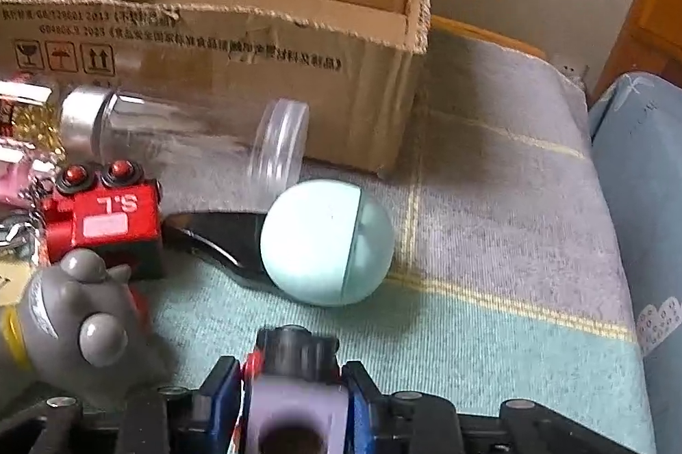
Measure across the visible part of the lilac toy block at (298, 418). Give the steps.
True size ≈ 2.4 cm
Opposite edges: (243, 413), (347, 424)
Size in the image = sqrt((347 - 243)^2 + (424 - 413)^2) = 105 px
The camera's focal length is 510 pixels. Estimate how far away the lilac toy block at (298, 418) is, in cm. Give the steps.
Depth = focal length * true size / size in the image = 510 * 2.4 / 105 = 11.7 cm
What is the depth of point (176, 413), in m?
0.10
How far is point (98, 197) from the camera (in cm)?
20.0
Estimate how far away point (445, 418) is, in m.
0.09
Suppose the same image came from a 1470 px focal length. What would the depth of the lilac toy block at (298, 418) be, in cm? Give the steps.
Depth = focal length * true size / size in the image = 1470 * 2.4 / 105 = 33.6 cm
